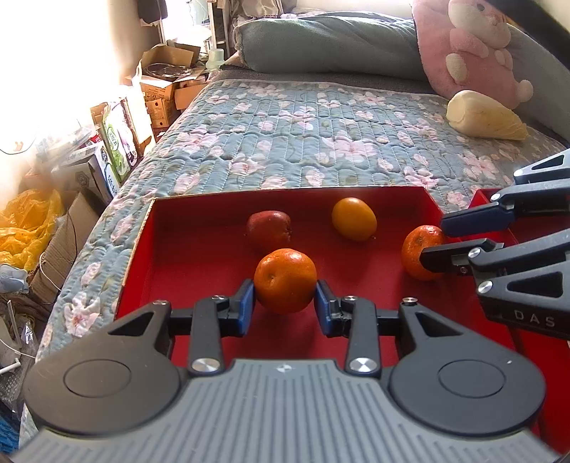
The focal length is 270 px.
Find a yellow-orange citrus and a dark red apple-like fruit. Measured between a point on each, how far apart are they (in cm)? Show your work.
Yellow-orange citrus: at (355, 219), depth ≈ 20.1 cm
Dark red apple-like fruit: at (269, 228), depth ≈ 19.0 cm
Gap in the image plane ≈ 6.5 cm
Depth gap = 20.1 - 19.0 = 1.1 cm
Total distance = √(gap in the image plane² + depth gap²) = √(6.5² + 1.1²) = 6.6 cm
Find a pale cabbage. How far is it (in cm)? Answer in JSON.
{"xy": [485, 119], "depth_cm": 33.7}
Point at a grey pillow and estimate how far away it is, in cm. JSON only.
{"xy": [321, 43], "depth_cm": 51.7}
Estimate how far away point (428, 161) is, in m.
0.30
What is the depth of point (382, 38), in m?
0.52
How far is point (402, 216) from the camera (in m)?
0.23
